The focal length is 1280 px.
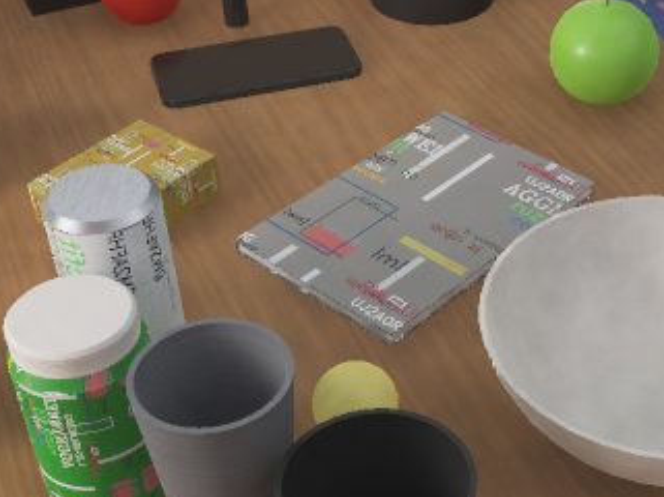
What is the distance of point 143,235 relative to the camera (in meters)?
0.599

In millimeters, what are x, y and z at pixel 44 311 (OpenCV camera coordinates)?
(-123, 28, 578)

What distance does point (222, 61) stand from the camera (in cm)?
94.4

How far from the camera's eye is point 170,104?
0.908 m

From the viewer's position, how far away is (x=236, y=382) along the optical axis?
58.1 centimetres

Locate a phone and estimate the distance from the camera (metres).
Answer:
[253,67], 0.935 metres

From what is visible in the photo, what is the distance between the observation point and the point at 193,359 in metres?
0.572

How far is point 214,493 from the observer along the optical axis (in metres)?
0.541

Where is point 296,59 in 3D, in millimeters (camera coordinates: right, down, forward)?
(-24, -137, 941)

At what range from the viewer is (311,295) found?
0.744m

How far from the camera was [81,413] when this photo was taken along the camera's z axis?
0.572m

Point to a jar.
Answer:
(83,396)

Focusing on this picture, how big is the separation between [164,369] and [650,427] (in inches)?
9.75
